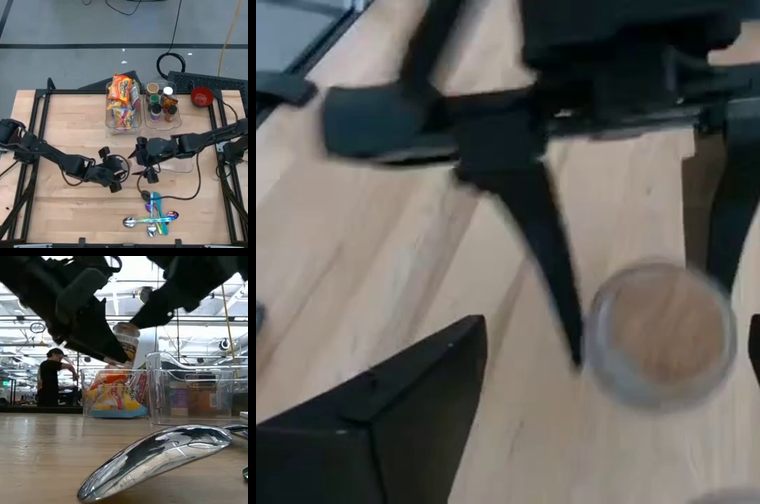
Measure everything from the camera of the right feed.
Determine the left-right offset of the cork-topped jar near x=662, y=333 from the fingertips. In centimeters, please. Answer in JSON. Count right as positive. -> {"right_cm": 1.2}
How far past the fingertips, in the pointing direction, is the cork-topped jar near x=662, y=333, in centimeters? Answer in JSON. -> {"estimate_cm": 0.6}
